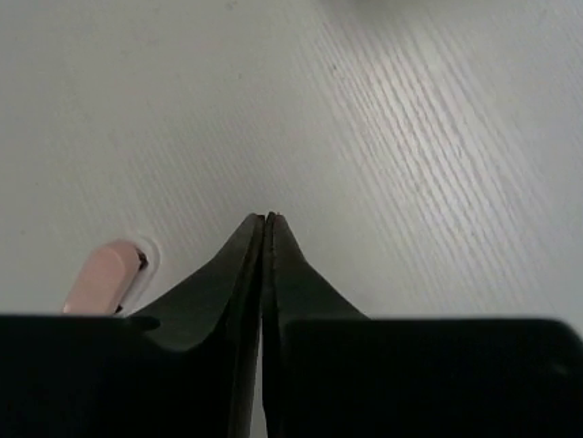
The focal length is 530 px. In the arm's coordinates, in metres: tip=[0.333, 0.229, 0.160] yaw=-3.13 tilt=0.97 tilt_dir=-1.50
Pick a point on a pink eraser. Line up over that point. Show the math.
Pink eraser: pixel (114, 263)
Where the gripper would land: (302, 220)
Offset right in the image ≈ -0.091 m
Offset up in the image ≈ -0.021 m
Image right, in the arm's axes = (cos(yaw), sin(yaw)) = (cos(-3.13), sin(-3.13)) = (-1.000, -0.012)
Image up, in the arm's axes = (-sin(yaw), cos(yaw)) = (0.012, -1.000)
Move = offset right × image right + offset up × image up = -0.091 × (-1.000, -0.012) + (-0.021) × (0.012, -1.000) = (0.091, 0.022) m
New position = tip + move = (0.333, 0.229) + (0.091, 0.022) = (0.424, 0.251) m
Length of the move = √(0.091² + 0.022²) = 0.094 m
Lined up before moving (within 0.02 m)? 0.094 ≥ 0.02, so no
